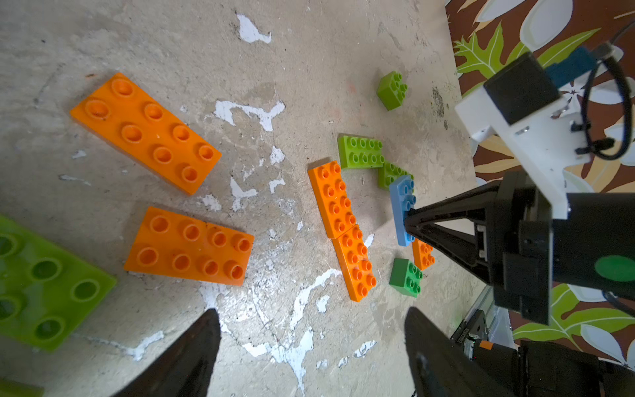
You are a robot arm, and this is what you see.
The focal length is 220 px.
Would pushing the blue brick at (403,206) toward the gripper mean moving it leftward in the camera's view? Yes.
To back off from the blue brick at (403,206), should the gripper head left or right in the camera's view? Left.
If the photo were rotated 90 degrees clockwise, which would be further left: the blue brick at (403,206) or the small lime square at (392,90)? The blue brick.
